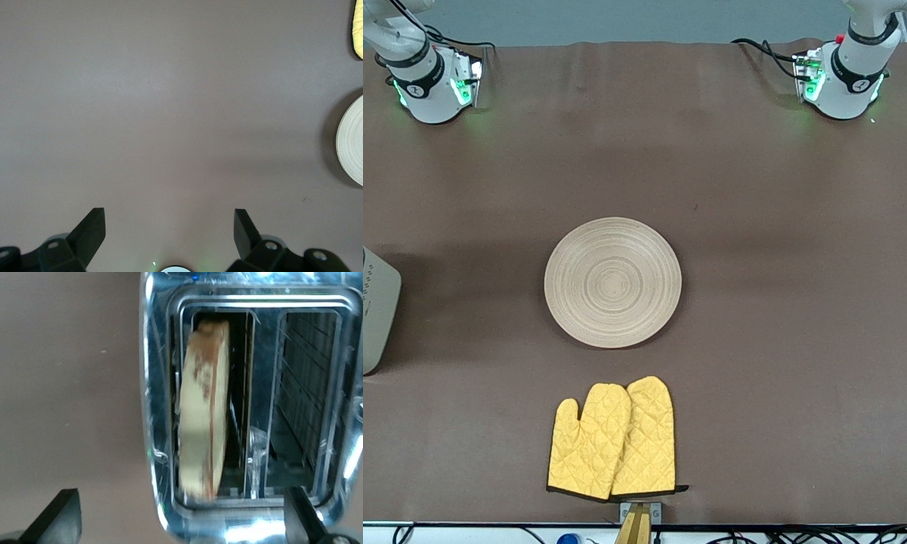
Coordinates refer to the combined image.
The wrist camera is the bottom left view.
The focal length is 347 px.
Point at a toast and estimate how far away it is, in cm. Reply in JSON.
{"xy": [205, 411], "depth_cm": 18.2}
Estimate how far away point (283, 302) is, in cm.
20.0
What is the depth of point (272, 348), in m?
0.210
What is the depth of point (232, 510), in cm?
25.1
